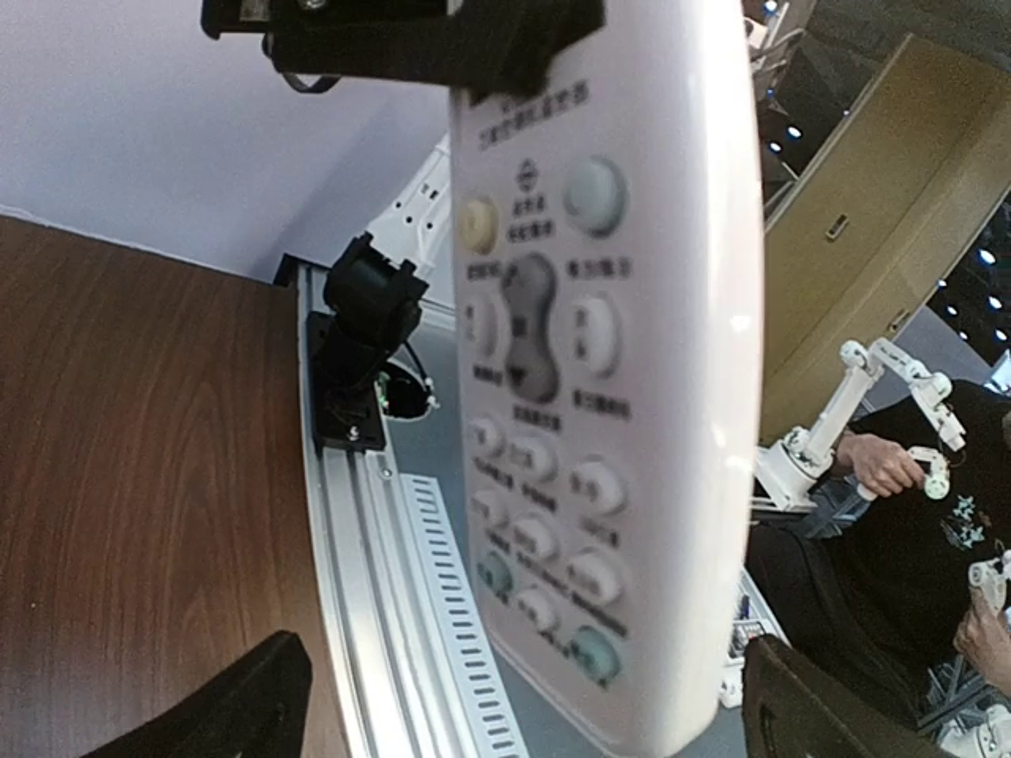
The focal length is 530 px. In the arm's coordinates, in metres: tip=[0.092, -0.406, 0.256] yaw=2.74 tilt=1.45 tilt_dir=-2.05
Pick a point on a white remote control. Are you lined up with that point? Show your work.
White remote control: pixel (608, 190)
Spot straight below the gripper: below the image
Error right in the image ≈ -0.034 m
Error up in the image ≈ 0.004 m
Image right, in the arm's axes = (cos(yaw), sin(yaw)) = (cos(2.74), sin(2.74)) = (-0.920, 0.391)
Image up, in the arm's axes = (-sin(yaw), cos(yaw)) = (-0.391, -0.920)
Move = error right * image right + error up * image up = -0.034 * (-0.920, 0.391) + 0.004 * (-0.391, -0.920) = (0.030, -0.017) m
Target = tip + move = (0.092, -0.406) + (0.030, -0.017) = (0.122, -0.423) m
Length of the move = sqrt(0.030^2 + (-0.017)^2) = 0.034 m
Lined up (within 0.02 m)? 0.034 >= 0.02, so no
